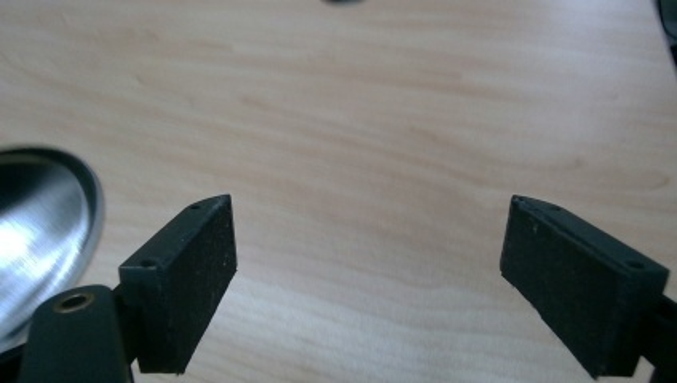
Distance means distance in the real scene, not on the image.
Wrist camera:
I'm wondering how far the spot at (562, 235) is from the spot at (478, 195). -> 4.5 inches
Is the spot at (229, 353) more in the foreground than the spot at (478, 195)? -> yep
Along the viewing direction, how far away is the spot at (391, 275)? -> 6.6 inches
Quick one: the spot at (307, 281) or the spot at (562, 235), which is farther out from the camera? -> the spot at (307, 281)
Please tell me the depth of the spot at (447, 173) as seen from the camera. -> 7.8 inches
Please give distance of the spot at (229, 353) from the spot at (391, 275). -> 3.2 inches
